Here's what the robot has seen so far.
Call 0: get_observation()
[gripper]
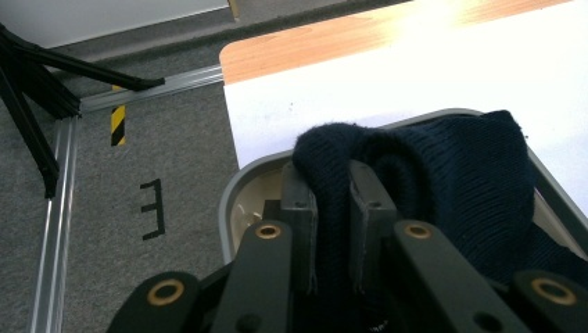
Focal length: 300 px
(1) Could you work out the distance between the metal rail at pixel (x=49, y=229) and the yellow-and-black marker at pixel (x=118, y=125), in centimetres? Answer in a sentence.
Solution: The yellow-and-black marker at pixel (x=118, y=125) lies at a distance from the metal rail at pixel (x=49, y=229) of about 41.1 cm.
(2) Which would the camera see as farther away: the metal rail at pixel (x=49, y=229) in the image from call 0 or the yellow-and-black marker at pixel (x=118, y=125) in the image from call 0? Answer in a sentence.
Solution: Out of the metal rail at pixel (x=49, y=229) in the image from call 0 and the yellow-and-black marker at pixel (x=118, y=125) in the image from call 0, the one further from the camera is the yellow-and-black marker.
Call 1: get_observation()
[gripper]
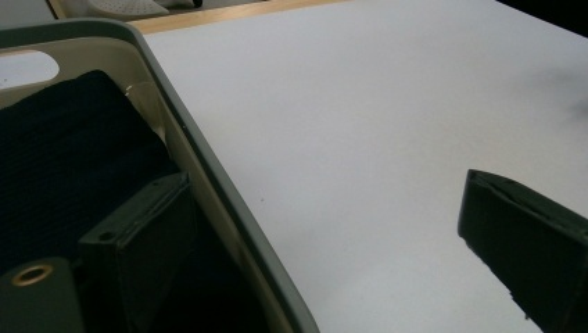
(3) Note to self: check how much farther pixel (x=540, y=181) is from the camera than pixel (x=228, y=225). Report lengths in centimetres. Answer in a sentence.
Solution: Subtracting the depth of pixel (x=228, y=225) from that of pixel (x=540, y=181) gives 12.9 cm.
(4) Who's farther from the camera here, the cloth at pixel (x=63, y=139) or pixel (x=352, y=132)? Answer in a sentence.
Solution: Ranking the cloth at pixel (x=63, y=139) and pixel (x=352, y=132) by depth, the farther comes out as pixel (x=352, y=132).
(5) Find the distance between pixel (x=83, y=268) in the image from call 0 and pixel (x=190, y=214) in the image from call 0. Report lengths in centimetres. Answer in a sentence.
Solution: Pixel (x=190, y=214) in the image from call 0 lies at a distance from pixel (x=83, y=268) in the image from call 0 of about 33.8 cm.
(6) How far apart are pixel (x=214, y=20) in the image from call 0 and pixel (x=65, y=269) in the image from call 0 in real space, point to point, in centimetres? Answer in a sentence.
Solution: The 3D distance between pixel (x=214, y=20) in the image from call 0 and pixel (x=65, y=269) in the image from call 0 comes to 108.9 cm.
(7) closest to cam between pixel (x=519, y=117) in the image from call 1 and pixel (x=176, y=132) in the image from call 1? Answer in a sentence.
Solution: The nearer to the camera, of pixel (x=519, y=117) in the image from call 1 and pixel (x=176, y=132) in the image from call 1, is pixel (x=176, y=132) in the image from call 1.
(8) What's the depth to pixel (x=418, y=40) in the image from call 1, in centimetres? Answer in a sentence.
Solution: Pixel (x=418, y=40) in the image from call 1 has a depth from the camera of 41.5 cm.
